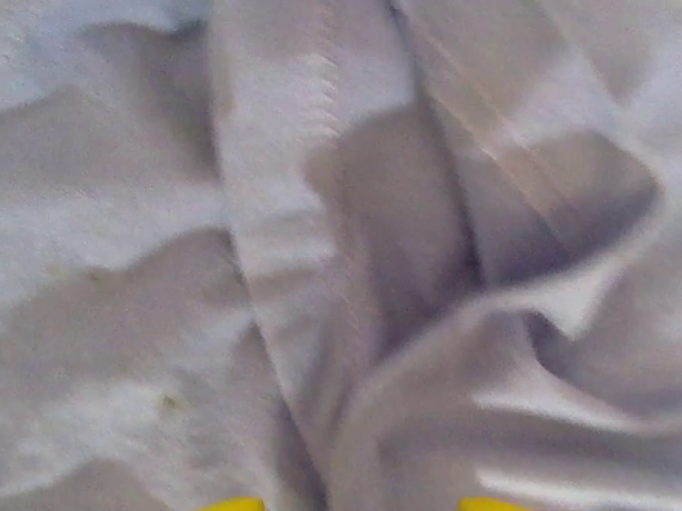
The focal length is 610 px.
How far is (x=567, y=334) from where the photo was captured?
13.2 centimetres

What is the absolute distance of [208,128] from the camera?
11.9cm

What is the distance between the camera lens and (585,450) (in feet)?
0.427

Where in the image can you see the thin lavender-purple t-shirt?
[73, 283]

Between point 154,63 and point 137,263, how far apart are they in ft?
0.125

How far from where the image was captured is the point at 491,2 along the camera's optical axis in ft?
0.407

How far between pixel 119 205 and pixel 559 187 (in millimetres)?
89

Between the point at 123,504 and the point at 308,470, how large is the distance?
4.0 centimetres

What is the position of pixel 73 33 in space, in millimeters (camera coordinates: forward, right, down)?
(114, -49, -40)

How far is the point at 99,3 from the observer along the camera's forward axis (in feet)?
0.373

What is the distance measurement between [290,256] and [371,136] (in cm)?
2.9

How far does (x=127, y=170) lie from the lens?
0.118 meters

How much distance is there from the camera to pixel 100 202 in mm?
118

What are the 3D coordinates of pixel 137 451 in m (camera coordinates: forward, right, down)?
(0.125, -0.043, 0.041)

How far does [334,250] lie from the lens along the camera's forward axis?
0.413 ft
